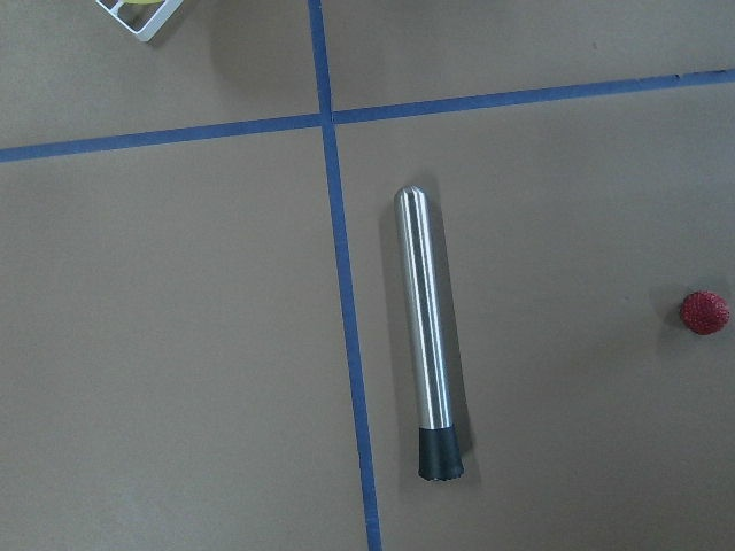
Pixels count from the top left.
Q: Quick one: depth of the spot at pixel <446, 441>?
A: 14.7 inches
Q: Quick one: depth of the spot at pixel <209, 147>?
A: 15.7 inches
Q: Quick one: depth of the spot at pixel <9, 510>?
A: 15.5 inches
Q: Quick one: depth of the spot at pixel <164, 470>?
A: 15.6 inches
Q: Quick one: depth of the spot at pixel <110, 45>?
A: 15.7 inches
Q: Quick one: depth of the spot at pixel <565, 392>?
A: 15.6 inches
